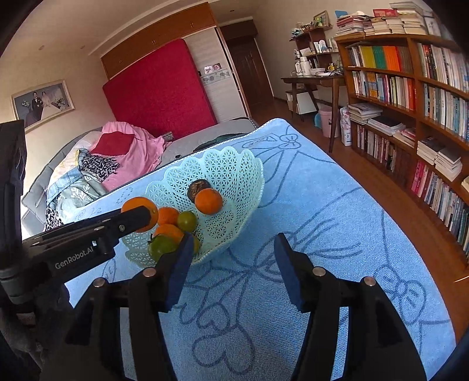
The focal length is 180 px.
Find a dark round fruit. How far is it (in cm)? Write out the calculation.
Position in the image: (193, 188)
Edge pixels: (188, 197), (206, 180)
Span in pixels = sqrt((206 - 188)^2 + (197 - 180)^2) = 25 px
Real span: about 4.1 cm
Depth = focal length * real span / span in pixels = 180 * 4.1 / 25 = 29.5 cm
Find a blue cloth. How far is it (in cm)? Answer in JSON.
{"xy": [233, 326], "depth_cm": 13.2}
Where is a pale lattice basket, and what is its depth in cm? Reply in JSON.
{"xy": [236, 175], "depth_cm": 27.7}
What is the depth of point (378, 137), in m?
1.100
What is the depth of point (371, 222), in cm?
16.3
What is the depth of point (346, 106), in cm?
133.0
